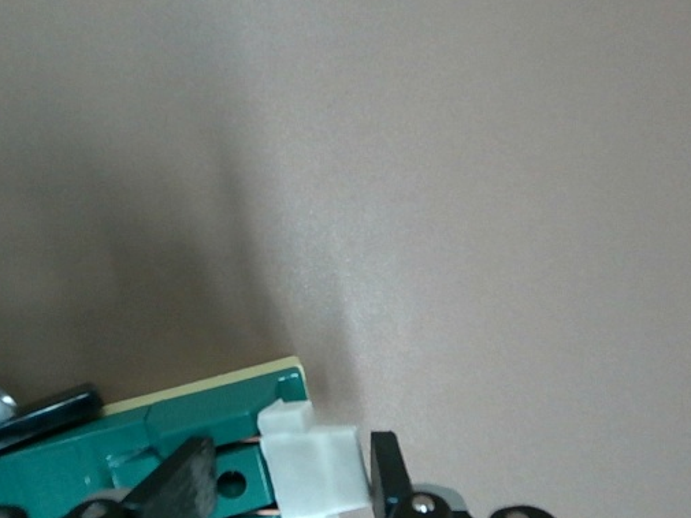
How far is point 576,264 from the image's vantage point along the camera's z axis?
0.732 feet

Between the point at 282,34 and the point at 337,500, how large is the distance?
16.1cm

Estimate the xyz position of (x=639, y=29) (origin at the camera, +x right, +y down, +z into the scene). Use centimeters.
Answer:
(12.1, -9.4, 22.5)

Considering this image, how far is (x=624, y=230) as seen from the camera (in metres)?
0.227

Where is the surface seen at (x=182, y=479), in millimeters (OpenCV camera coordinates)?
(-42, 57, 132)

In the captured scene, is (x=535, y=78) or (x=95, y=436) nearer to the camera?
(x=95, y=436)

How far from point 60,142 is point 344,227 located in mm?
106

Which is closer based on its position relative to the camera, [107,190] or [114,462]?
[114,462]

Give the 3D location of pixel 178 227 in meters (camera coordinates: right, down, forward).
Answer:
(-0.061, -0.011, 0.192)

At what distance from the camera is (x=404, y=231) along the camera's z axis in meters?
0.208

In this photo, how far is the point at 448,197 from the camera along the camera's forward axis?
0.693 feet

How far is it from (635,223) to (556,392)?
7.9cm

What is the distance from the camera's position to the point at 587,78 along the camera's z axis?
0.221 metres

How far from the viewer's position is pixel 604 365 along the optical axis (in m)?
0.227

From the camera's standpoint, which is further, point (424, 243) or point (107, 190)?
point (424, 243)

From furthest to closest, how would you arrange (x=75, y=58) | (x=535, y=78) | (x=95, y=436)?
1. (x=535, y=78)
2. (x=75, y=58)
3. (x=95, y=436)

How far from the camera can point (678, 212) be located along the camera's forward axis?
231 millimetres

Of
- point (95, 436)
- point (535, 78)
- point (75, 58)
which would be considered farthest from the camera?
point (535, 78)

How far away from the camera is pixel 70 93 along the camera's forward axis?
7.22 inches

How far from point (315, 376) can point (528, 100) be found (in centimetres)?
13.9

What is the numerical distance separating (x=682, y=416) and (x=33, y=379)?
0.266 metres

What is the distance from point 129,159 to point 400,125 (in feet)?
0.334

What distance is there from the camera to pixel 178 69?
0.190 m
